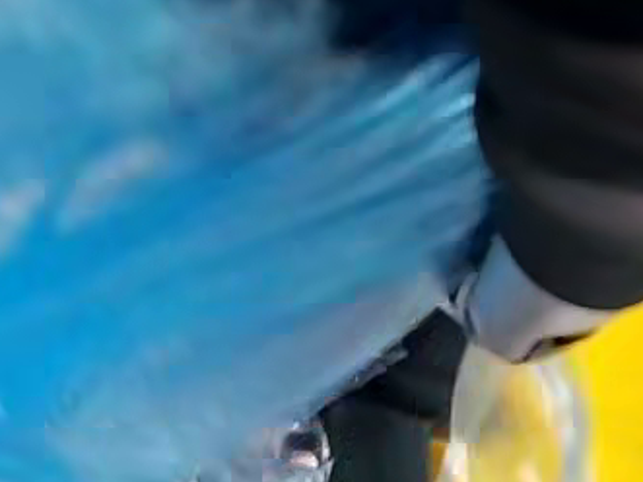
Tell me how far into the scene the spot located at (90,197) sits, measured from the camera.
0.126 metres
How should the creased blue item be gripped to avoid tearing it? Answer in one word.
Gently
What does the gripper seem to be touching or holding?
It seems to be holding or touching a shiny, creased blue item that looks like plastic wrapping.
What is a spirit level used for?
A spirit level is used to check whether a surface is perfectly horizontal or vertical.
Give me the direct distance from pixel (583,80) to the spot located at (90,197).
0.095 metres
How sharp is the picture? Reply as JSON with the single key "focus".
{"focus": "blurry"}
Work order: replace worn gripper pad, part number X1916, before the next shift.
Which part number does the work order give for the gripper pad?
The part number given is X1916.
